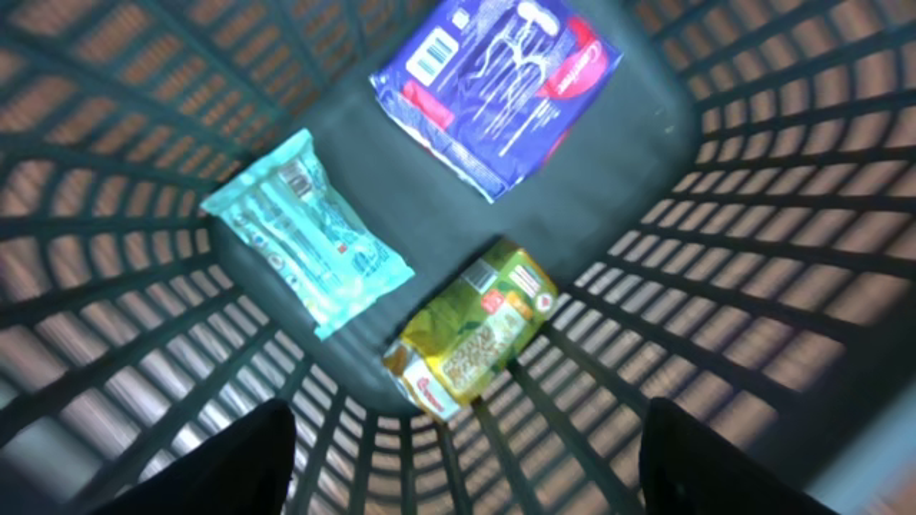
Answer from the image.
With the origin at the teal packet seen at (291, 216) and x increasing to the right in the image, is the barcode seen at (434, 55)'s x coordinate positive or negative?
Answer: positive
A pointer held at the barcode should indicate the teal packet seen at (291, 216). Which way in the image does it aim horizontally, right or left?
Answer: left
If you scatter-plot the objects' pixel coordinates on matplotlib's default y-up axes without inverting them, which of the teal packet seen at (291, 216) or the barcode is plotted lower?
Answer: the barcode
